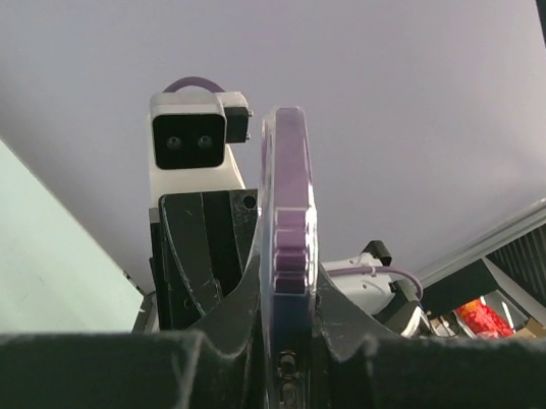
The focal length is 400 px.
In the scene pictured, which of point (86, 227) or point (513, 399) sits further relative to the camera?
point (86, 227)

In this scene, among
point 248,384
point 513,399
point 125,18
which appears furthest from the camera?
point 125,18

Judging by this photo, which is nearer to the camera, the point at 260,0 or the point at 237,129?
the point at 237,129

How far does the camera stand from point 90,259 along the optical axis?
0.694m

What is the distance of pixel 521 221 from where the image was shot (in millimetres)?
882

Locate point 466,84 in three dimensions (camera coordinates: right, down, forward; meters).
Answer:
(0.385, -0.239, 0.774)

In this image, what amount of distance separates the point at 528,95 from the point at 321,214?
19.51 inches

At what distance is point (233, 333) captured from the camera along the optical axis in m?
0.076

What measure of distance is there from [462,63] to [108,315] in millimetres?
792

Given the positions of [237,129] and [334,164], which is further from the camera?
[334,164]

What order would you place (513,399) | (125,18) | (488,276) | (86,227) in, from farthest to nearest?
(488,276)
(86,227)
(125,18)
(513,399)

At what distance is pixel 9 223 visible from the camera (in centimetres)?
57.0

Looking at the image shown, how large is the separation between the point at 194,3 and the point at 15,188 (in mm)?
409

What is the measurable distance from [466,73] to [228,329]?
840 mm

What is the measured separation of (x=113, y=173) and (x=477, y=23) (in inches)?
29.26

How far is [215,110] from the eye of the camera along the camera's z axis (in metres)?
0.239

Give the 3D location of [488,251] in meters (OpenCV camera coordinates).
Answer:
(0.500, 0.110, 0.892)

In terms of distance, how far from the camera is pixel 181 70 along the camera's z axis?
28.06 inches

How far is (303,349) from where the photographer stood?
91 mm

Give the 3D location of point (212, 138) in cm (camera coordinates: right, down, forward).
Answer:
(-3.7, -4.0, 24.8)

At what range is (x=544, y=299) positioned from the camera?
409.9cm

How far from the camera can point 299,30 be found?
708 millimetres

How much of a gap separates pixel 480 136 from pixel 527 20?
231 mm
